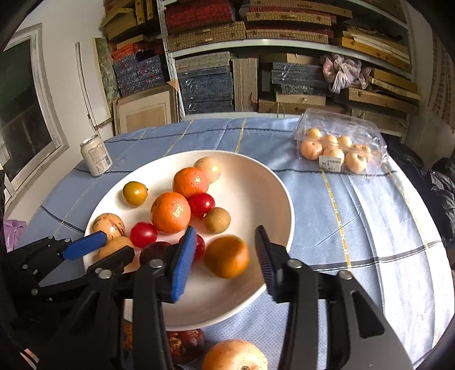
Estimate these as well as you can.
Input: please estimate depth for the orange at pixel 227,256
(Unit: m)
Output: 0.133 meters
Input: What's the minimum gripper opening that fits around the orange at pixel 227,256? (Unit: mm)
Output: 38 millimeters
